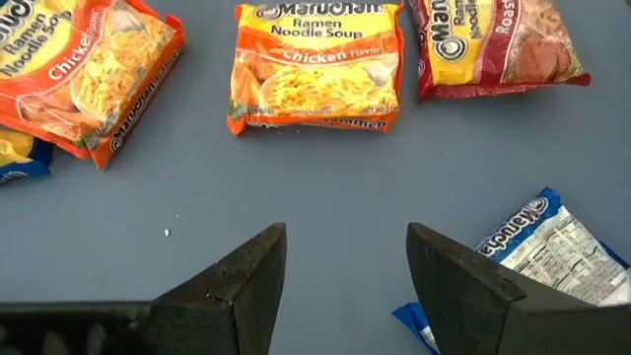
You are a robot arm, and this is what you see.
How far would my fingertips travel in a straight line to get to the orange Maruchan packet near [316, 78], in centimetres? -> Around 14.7 centimetres, I'd say.
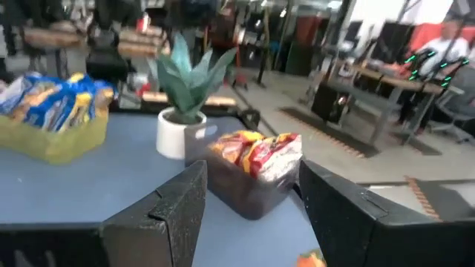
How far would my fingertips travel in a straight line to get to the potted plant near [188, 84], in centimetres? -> Around 35.1 centimetres, I'd say.
